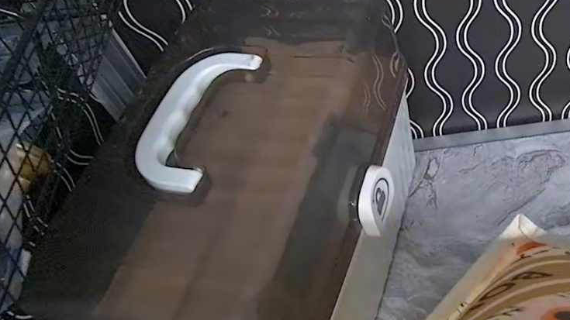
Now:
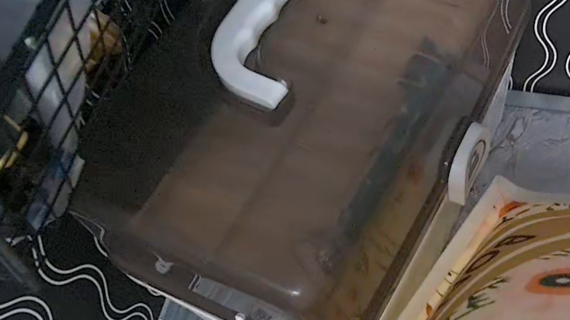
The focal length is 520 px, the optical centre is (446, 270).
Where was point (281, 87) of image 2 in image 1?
[197, 173]
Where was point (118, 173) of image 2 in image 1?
[71, 275]
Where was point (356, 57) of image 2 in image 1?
[257, 136]
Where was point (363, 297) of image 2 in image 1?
out of view
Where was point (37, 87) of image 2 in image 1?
out of view
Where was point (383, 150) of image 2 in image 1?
[290, 202]
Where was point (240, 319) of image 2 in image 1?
out of view
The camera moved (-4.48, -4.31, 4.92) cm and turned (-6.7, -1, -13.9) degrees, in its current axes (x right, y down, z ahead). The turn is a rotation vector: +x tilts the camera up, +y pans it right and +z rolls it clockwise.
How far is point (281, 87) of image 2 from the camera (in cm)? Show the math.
In image 1: (197, 173)
Lens distortion: small, but non-square pixels can throw off triangulation
Depth by eye: about 29.9 cm
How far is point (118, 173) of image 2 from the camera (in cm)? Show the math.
In image 1: (71, 275)
Lens distortion: small, but non-square pixels can throw off triangulation
Depth by eye: about 28.0 cm
